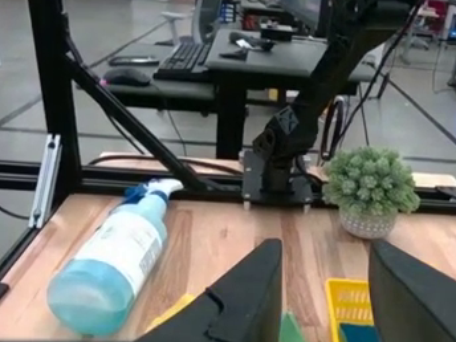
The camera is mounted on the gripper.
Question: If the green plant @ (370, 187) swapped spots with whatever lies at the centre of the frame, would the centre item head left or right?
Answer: right

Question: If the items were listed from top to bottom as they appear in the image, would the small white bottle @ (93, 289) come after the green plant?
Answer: yes

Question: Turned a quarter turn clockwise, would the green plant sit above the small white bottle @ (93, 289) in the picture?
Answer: no

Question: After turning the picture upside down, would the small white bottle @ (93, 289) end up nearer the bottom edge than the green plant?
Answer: no

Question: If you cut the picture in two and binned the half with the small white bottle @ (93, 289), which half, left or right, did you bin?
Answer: left

